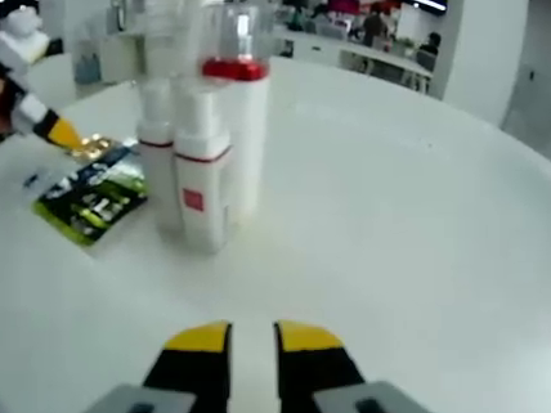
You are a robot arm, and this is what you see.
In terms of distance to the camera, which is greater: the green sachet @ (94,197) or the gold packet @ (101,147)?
the gold packet
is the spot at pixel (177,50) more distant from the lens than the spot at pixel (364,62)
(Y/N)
N
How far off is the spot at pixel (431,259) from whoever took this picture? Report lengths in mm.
217 millimeters
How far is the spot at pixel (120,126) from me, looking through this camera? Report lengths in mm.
352 millimeters
